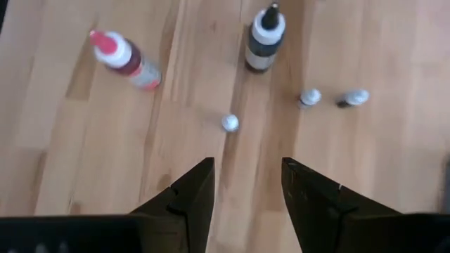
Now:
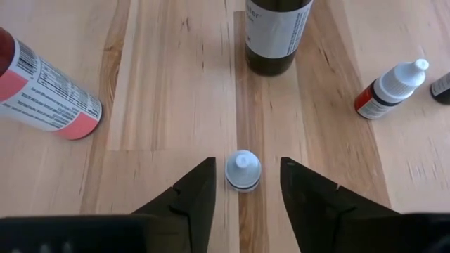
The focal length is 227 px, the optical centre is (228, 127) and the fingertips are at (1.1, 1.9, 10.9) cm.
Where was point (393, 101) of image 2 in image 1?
[306, 105]
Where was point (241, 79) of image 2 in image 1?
[239, 72]
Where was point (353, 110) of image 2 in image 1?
[294, 101]
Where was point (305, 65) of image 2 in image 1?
[276, 71]
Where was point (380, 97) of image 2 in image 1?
[303, 101]
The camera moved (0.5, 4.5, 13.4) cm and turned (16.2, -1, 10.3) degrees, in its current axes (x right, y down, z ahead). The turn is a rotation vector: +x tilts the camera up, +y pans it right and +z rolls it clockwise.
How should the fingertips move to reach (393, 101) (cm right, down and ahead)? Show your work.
In image 1: (306, 105)
Lens distortion: small
Corrected for the turn = (306, 105) rotated by (-16.2, 1, -10.3) degrees = (311, 155)
Parallax in x = 311 - 393 = -82 px
Pixels from centre = 311 - 228 = 83 px
Depth = (focal length × move right - pixels from centre × move ahead) / parallax = (227 × 0.5 - 83 × 13.4) / (-82) = (113.5 - 1112.2) / (-82) = -998.7 / (-82) = 12.2 cm
Right of the camera = (x - centre x) × depth / focal length = (393 - 228) × 12.2 / 227 = 8.9 cm
Down from the camera = (y - centre y) × depth / focal length = (101 - 127) × 12.2 / 227 = -1.4 cm
From the fingertips = (right, down, depth) - fingertips = (8.9, -1.4, 12.2) - (1.1, 1.9, 10.9) = (7.8, -3.3, 1.3) cm
Would closing now pinch that exact spot? no
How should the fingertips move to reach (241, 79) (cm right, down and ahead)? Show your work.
In image 1: (239, 72)
Lens distortion: small
Corrected for the turn = (239, 72) rotated by (-16.2, 1, -10.3) degrees = (239, 135)
Parallax in y = 135 - 79 = 56 px
Pixels from centre = 135 - 127 = 8 px
Depth = (focal length × move down - pixels from centre × move ahead) / parallax = (227 × 4.5 - 8 × 13.4) / 56 = (1021.5 - 107.2) / 56 = 914.3 / 56 = 16.3 cm
Right of the camera = (x - centre x) × depth / focal length = (241 - 228) × 16.3 / 227 = 0.9 cm
Down from the camera = (y - centre y) × depth / focal length = (79 - 127) × 16.3 / 227 = -3.4 cm
From the fingertips = (right, down, depth) - fingertips = (0.9, -3.4, 16.3) - (1.1, 1.9, 10.9) = (-0.2, -5.3, 5.4) cm
Would closing now pinch that exact spot? no
